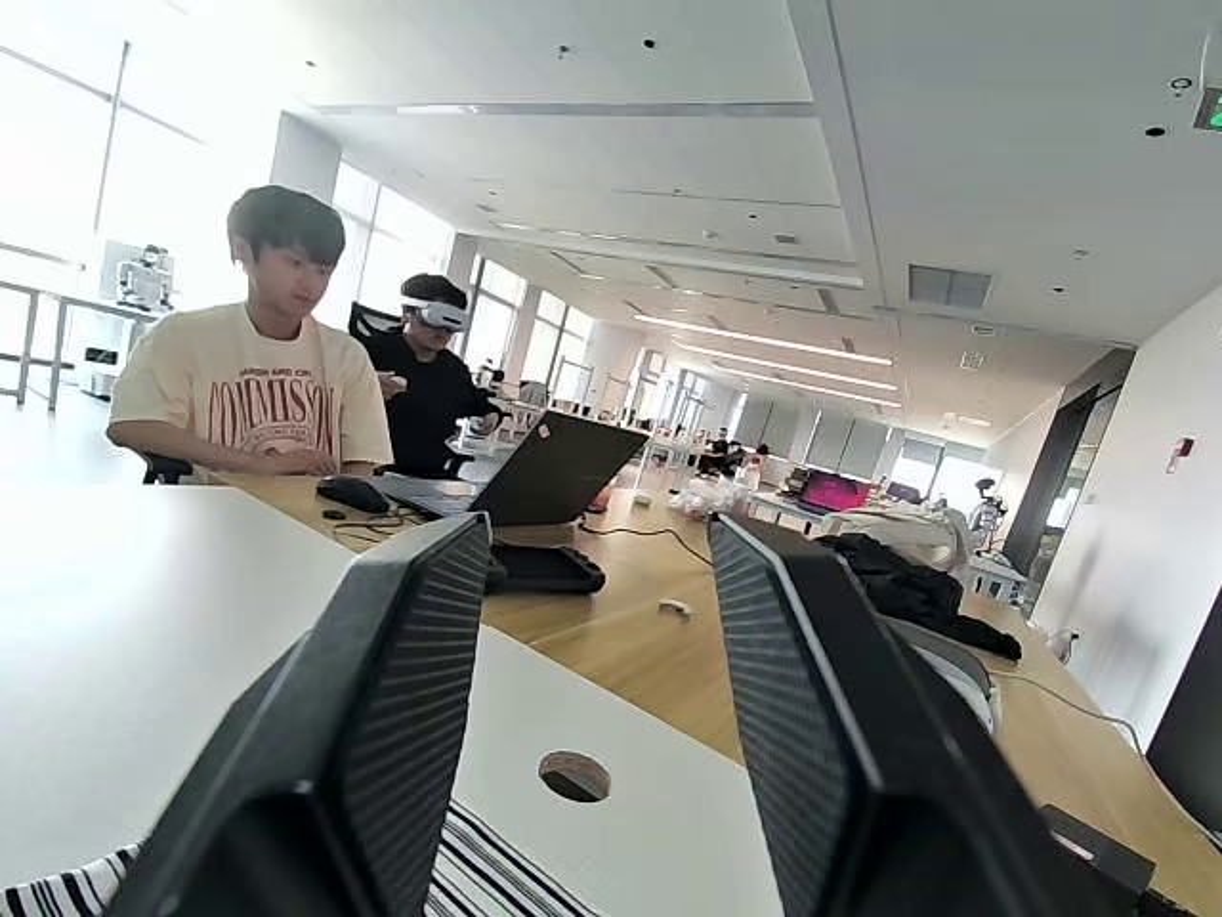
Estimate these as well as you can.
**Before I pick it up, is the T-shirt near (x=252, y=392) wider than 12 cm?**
Yes

